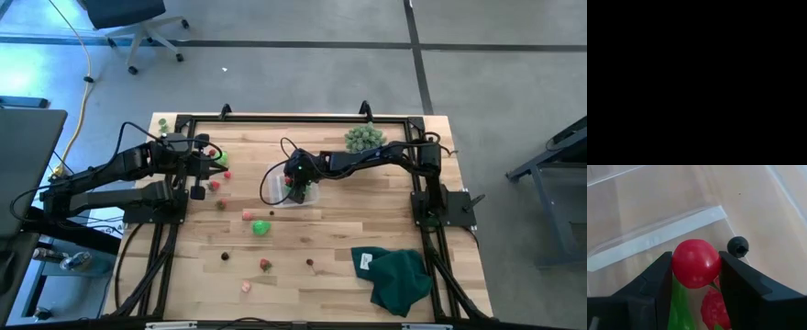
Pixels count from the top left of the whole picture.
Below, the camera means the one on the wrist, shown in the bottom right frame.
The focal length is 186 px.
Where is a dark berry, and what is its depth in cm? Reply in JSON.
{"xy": [738, 246], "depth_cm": 13.2}
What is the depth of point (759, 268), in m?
0.14
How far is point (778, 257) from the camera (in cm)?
14.0
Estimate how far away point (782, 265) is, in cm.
13.8
